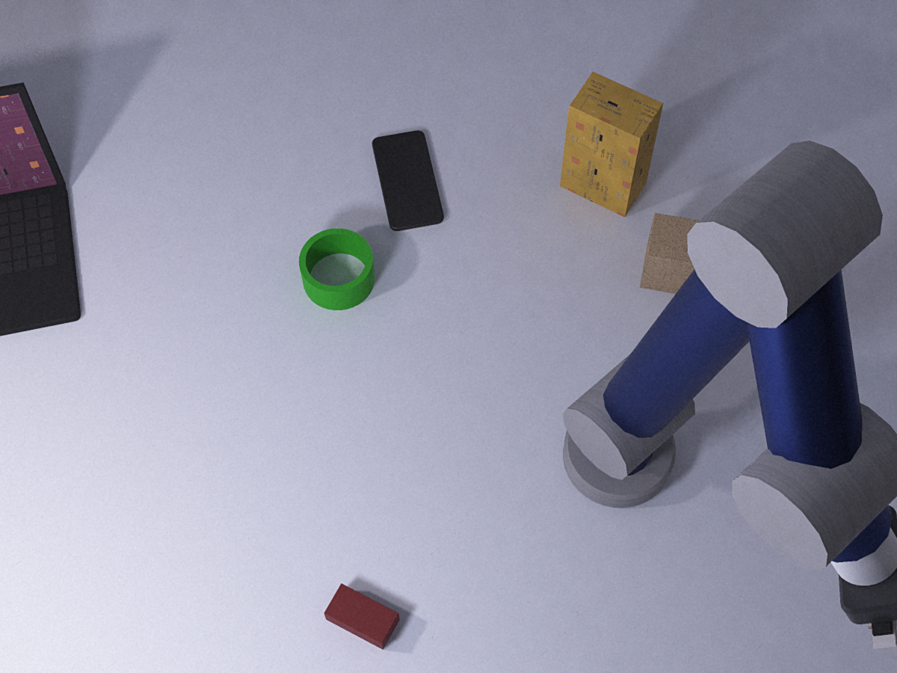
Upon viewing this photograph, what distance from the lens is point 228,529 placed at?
1555mm

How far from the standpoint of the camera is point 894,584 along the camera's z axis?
1.156 meters

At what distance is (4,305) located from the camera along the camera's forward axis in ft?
5.524

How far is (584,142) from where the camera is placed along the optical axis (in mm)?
1662

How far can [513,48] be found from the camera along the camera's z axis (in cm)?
188.2

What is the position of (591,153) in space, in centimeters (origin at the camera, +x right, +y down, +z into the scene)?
(18.0, -23.0, 167.3)

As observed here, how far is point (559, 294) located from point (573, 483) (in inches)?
10.24

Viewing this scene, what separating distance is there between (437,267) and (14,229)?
0.555 meters

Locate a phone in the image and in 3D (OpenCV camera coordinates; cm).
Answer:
(407,180), at (-5.4, -20.7, 177.0)

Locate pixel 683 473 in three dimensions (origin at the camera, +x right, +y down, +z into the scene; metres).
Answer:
(0.279, 0.163, 1.581)

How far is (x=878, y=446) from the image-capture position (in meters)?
1.061

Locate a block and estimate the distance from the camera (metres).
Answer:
(362, 616), 1.477 metres

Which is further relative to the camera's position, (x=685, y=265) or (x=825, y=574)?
(x=685, y=265)

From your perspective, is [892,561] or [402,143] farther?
[402,143]

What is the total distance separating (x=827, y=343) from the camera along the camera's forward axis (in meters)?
1.015

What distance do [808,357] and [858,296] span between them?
0.721m

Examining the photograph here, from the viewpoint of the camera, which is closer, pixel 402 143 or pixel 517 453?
pixel 517 453

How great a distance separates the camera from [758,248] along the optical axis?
95.7cm

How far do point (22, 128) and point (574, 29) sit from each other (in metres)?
0.770
